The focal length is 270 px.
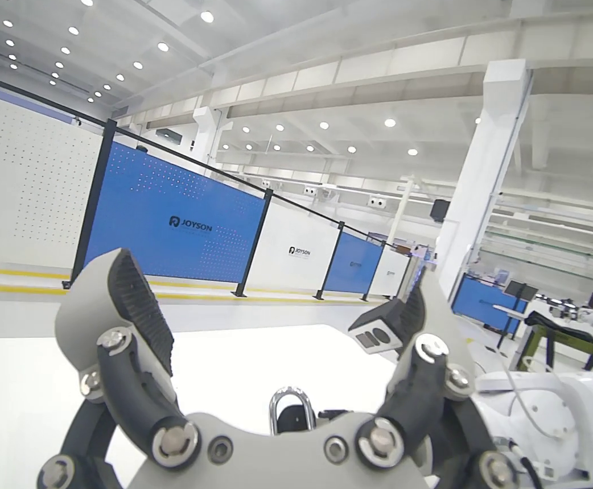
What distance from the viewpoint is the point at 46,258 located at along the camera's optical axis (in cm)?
169.2

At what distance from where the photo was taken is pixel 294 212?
3.152m

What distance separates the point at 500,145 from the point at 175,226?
4.221m

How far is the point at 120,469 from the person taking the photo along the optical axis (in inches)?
9.89

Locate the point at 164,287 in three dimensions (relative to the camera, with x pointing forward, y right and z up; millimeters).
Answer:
(2385, -1188, -391)

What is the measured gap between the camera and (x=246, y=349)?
0.573 meters

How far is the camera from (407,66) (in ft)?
14.773

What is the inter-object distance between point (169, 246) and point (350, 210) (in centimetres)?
613.1

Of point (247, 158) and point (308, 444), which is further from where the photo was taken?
point (247, 158)

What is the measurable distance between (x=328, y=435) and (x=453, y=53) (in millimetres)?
5478

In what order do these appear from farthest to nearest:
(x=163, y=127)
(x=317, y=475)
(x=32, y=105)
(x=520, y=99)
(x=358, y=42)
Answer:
(x=163, y=127) → (x=358, y=42) → (x=520, y=99) → (x=32, y=105) → (x=317, y=475)

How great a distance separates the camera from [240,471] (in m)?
0.064

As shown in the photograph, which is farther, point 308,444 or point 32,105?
point 32,105

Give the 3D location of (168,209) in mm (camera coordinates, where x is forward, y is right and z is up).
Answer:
(2177, -1035, 284)

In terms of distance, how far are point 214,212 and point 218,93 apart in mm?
5885

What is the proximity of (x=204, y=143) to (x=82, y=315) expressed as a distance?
27.150 ft

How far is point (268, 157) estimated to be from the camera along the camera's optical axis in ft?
27.266

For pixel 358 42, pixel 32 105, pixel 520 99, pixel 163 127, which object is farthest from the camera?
pixel 163 127

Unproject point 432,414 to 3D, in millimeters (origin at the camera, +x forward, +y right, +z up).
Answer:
(77, 40, -50)

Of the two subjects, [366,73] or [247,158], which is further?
[247,158]

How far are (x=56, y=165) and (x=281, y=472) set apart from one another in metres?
2.244

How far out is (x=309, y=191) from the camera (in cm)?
801.7

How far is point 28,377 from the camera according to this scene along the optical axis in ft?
1.017
